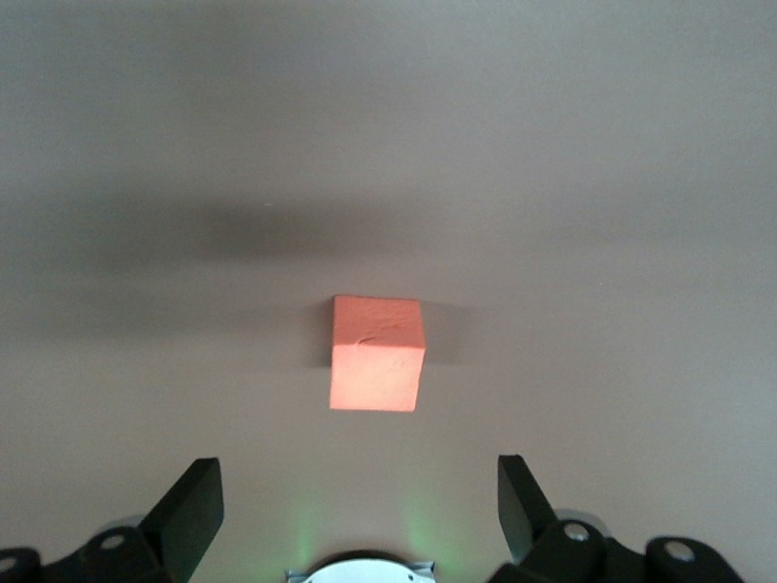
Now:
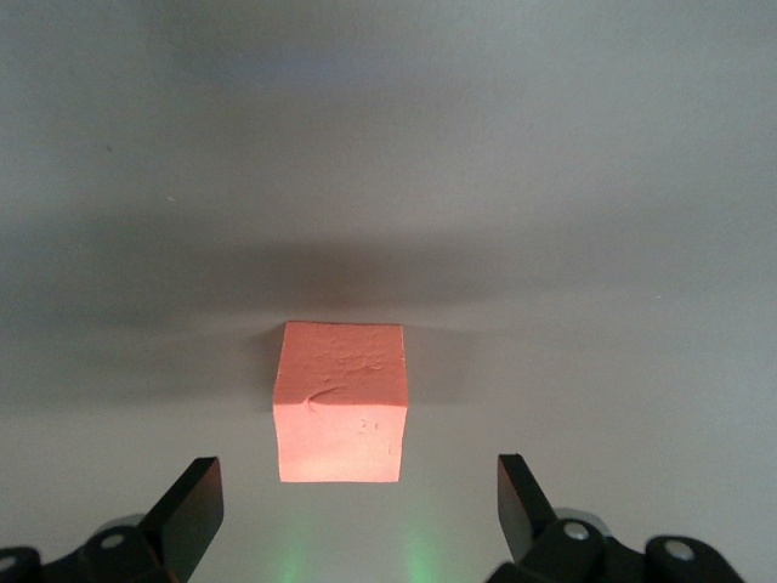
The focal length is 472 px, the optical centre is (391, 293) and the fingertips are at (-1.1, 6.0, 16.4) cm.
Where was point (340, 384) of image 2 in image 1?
[378, 335]
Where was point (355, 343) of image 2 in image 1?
[385, 310]
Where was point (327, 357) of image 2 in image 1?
[367, 318]
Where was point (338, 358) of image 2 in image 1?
[374, 319]
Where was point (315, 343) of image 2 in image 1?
[357, 309]
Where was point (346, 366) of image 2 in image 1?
[381, 324]
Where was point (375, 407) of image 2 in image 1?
[403, 349]
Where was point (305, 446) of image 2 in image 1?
[351, 378]
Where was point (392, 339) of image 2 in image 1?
[411, 308]
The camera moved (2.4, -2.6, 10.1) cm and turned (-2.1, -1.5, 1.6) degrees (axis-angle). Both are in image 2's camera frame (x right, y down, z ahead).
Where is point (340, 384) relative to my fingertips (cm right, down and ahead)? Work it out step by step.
In image 1: (378, 335)
Lens distortion: small
Without the rotation = (378, 335) rotated by (2.1, 1.5, -1.6) degrees = (391, 318)
Parallax in y = 318 − 384 = -66 px
Pixels from centre = 318 − 293 = 25 px
Depth = (focal length × move down − pixels from centre × move ahead) ÷ parallax = (472 × (-2.6) − 25 × 10.1) ÷ (-66) = (-1227.2 − 252.5) ÷ (-66) = -1479.7 ÷ (-66) = 22.4 cm
Right of the camera = (x − centre x) × depth ÷ focal length = (340 − 391) × 22.4 ÷ 472 = -2.4 cm
Down from the camera = (y − centre y) × depth ÷ focal length = (384 − 293) × 22.4 ÷ 472 = 4.3 cm
From the fingertips = (right, down, depth) − fingertips = (-2.4, 4.3, 22.4) − (-1.1, 6.0, 16.4) = (-1.3, -1.7, 6.0) cm
Would closing now pinch that exact spot? no
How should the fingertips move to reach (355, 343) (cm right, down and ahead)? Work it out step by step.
In image 1: (385, 310)
Lens distortion: small
Without the rotation = (385, 310) rotated by (2.1, 1.5, -1.6) degrees = (398, 293)
Parallax in y = 293 − 343 = -50 px
Pixels from centre = 293 − 293 = 0 px
Depth = (focal length × move down − pixels from centre × move ahead) ÷ parallax = (472 × (-2.6) − 0 × 10.1) ÷ (-50) = (-1227.2 − 0) ÷ (-50) = -1227.2 ÷ (-50) = 24.5 cm
Right of the camera = (x − centre x) × depth ÷ focal length = (355 − 391) × 24.5 ÷ 472 = -1.9 cm
Down from the camera = (y − centre y) × depth ÷ focal length = (343 − 293) × 24.5 ÷ 472 = 2.6 cm
From the fingertips = (right, down, depth) − fingertips = (-1.9, 2.6, 24.5) − (-1.1, 6.0, 16.4) = (-0.8, -3.4, 8.1) cm
Would closing now pinch that exact spot? no
